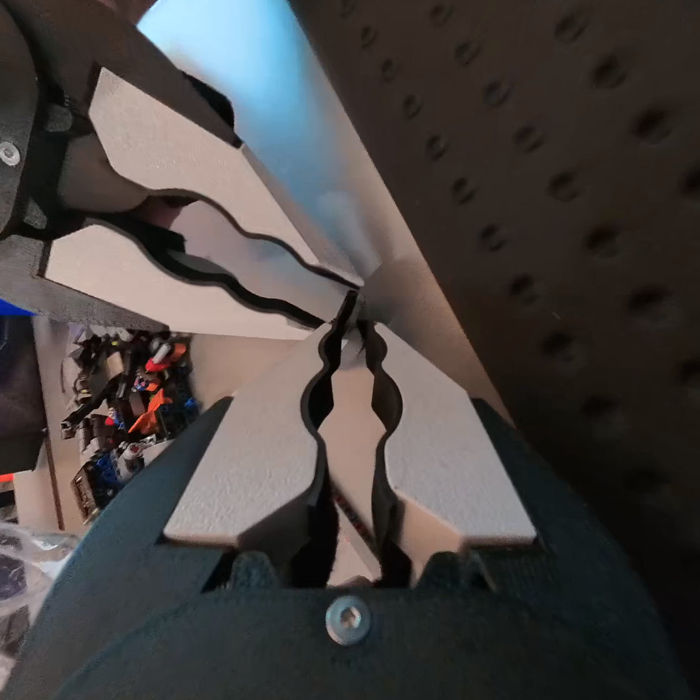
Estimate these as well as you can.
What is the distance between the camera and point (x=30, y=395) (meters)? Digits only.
0.459
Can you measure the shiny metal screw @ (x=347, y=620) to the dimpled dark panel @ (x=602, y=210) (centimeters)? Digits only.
12.3
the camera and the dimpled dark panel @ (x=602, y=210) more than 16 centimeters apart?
No.
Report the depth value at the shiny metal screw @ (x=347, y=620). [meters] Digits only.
0.051
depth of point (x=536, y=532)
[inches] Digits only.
2.4
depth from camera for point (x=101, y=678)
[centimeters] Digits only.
4.3
